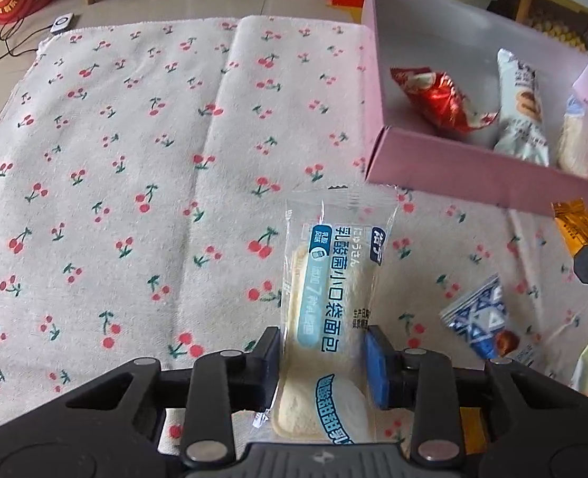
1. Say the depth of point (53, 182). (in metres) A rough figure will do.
0.22 m
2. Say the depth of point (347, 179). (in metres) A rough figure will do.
0.23 m
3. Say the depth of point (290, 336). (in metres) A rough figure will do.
0.14 m
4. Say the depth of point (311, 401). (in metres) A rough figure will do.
0.13 m
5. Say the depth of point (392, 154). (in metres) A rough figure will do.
0.20 m
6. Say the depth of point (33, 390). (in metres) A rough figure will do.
0.16 m
